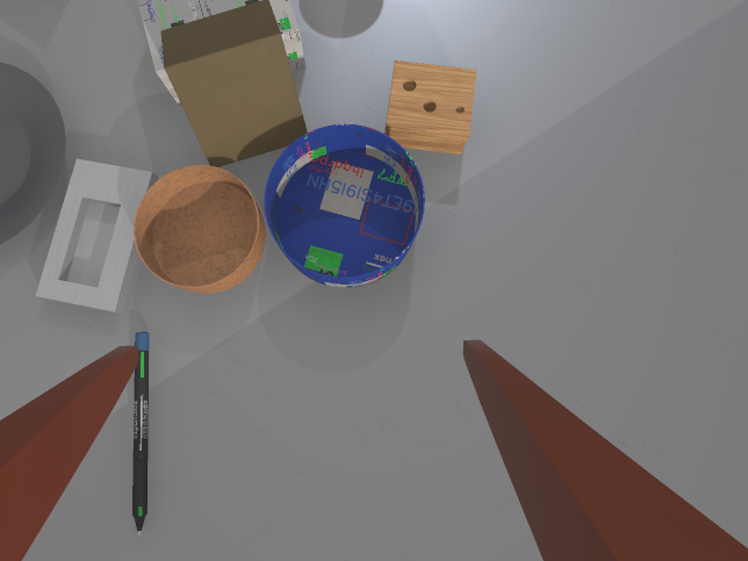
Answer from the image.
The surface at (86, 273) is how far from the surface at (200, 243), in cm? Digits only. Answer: 9.0
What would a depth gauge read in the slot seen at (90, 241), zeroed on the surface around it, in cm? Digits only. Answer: 1.2
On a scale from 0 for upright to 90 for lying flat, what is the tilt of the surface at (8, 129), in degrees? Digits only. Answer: 90
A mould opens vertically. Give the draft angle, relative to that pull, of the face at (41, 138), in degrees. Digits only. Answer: 68
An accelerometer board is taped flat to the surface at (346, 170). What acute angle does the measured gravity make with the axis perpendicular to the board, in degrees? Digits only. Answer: 0
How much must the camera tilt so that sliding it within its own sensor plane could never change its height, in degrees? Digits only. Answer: 9
